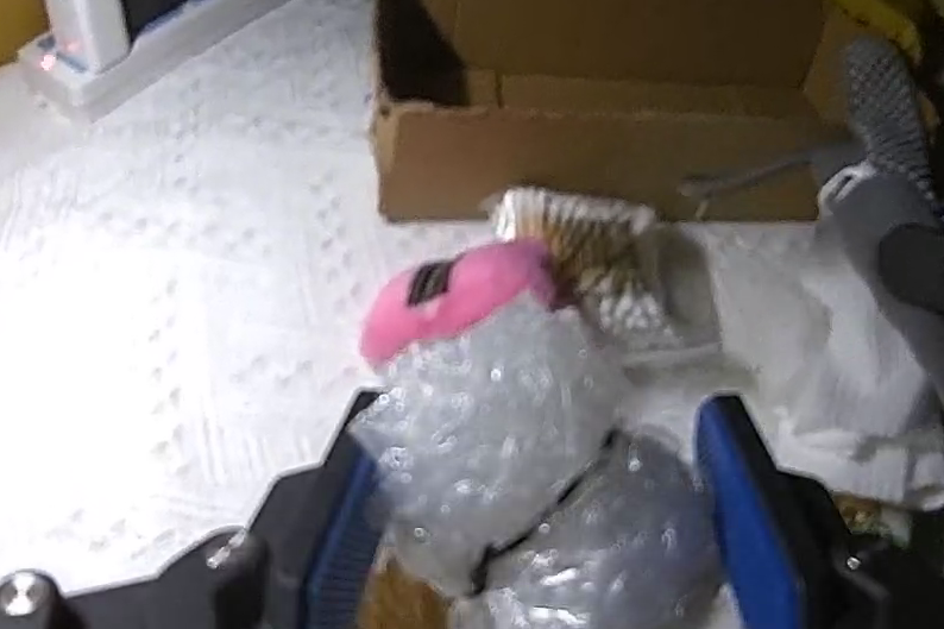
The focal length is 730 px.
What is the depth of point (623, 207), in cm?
29.9
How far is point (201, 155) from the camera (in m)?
0.324
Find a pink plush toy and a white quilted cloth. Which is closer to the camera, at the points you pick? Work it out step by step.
Pink plush toy: pixel (426, 302), depth ≈ 23.6 cm
White quilted cloth: pixel (148, 291), depth ≈ 26.5 cm
Depths: 23.6 < 26.5
Closer: pink plush toy
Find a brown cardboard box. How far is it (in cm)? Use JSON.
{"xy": [551, 71], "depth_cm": 40.3}
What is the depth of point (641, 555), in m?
0.093
